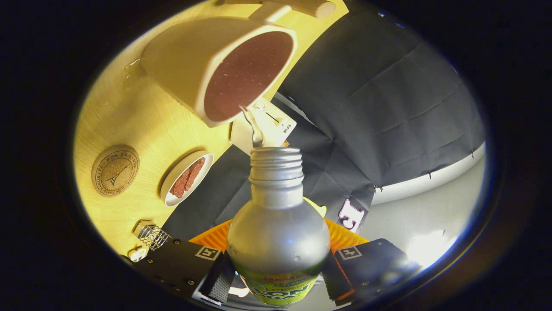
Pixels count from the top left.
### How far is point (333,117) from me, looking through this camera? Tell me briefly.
Point (333,117) appears at a camera distance of 91 cm.

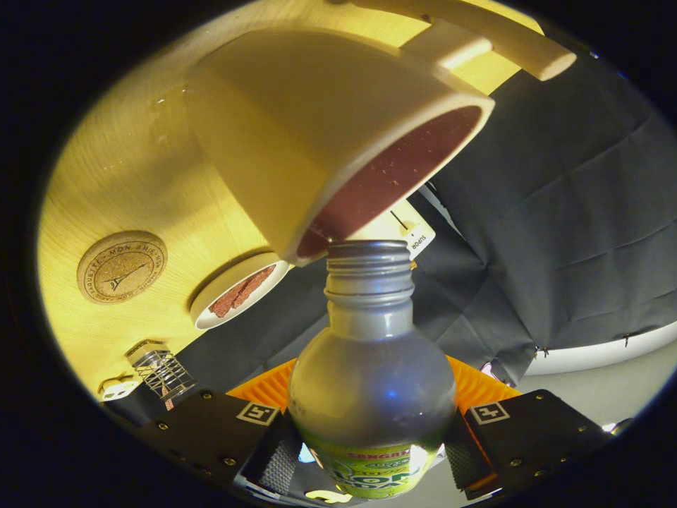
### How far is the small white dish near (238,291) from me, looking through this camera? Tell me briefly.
The small white dish near (238,291) appears at a camera distance of 36 cm.

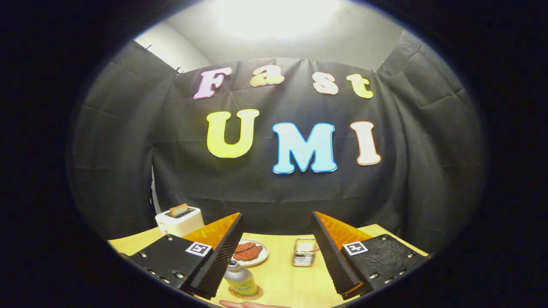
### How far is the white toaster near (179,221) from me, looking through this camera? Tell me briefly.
The white toaster near (179,221) appears at a camera distance of 36 cm.

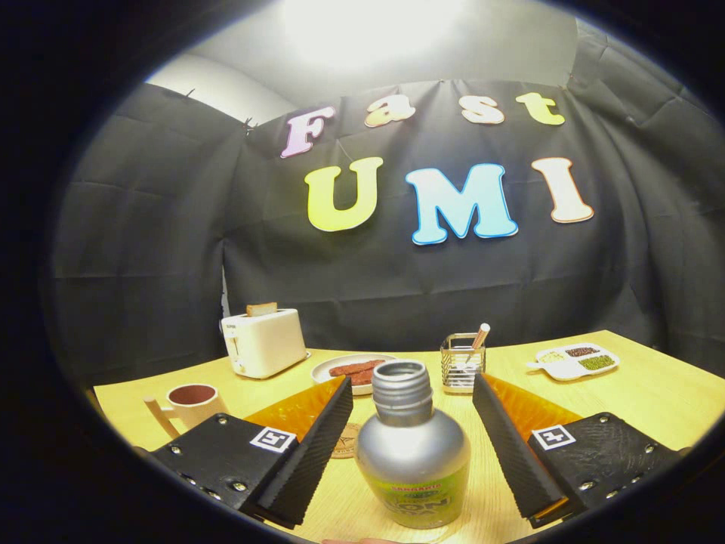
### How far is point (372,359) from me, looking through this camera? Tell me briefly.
Point (372,359) appears at a camera distance of 51 cm.

